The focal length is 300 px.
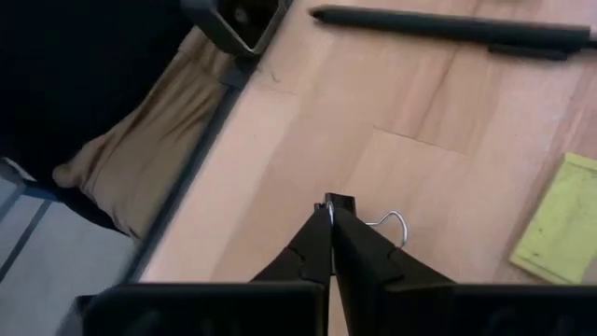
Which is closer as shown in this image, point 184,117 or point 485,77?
point 485,77

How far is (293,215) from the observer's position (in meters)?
0.155

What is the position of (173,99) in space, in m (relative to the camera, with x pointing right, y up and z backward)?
(-0.190, 0.104, -0.451)

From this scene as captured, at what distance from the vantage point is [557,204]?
11.1 centimetres

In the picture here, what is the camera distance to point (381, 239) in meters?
0.078

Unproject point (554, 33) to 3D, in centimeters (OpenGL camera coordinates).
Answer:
(10.7, 5.7, -12.7)

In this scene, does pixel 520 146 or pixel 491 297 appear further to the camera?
pixel 520 146

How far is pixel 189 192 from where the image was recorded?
0.609 ft

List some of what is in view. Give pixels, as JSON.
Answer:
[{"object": "tiny black binder clip", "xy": [338, 203]}]

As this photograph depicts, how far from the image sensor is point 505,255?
11.5 cm

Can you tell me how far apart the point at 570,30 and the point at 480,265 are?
10.4cm

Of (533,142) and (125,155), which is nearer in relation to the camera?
(533,142)

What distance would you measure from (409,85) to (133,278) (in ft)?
0.632

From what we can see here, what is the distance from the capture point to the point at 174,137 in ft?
1.434

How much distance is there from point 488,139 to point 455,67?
0.040 meters

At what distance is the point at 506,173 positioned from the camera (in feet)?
0.403

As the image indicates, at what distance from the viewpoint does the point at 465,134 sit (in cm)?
13.4

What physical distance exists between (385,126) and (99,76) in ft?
1.416
